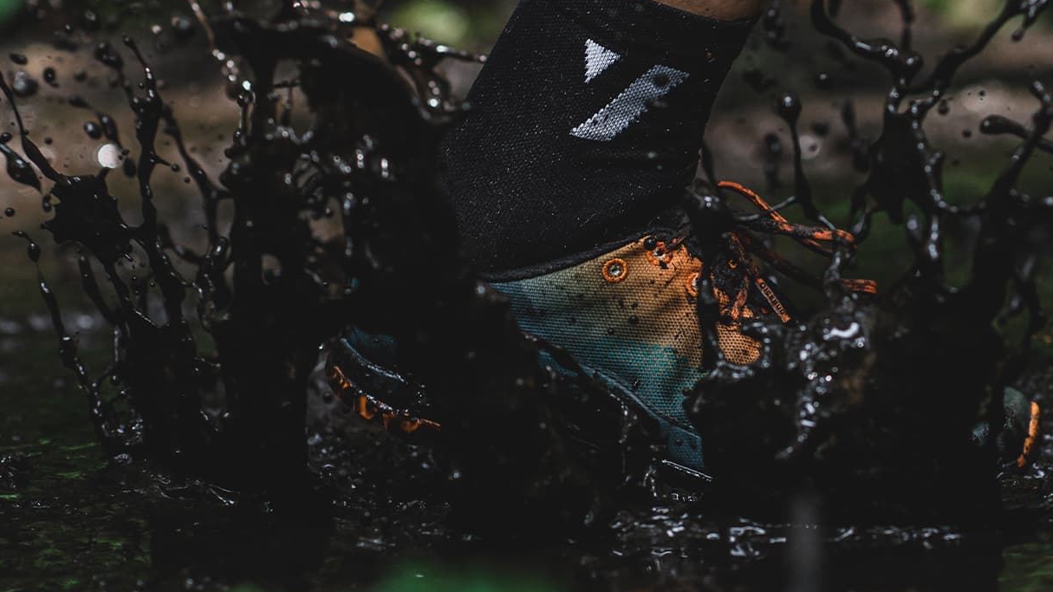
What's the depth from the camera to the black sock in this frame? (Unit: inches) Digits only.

34.2

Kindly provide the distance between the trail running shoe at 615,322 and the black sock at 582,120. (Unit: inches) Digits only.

3.3

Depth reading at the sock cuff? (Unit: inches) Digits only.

33.5

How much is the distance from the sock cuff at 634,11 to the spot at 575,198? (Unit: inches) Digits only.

3.1

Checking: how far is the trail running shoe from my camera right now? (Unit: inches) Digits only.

34.9

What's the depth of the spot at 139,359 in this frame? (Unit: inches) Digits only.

34.8

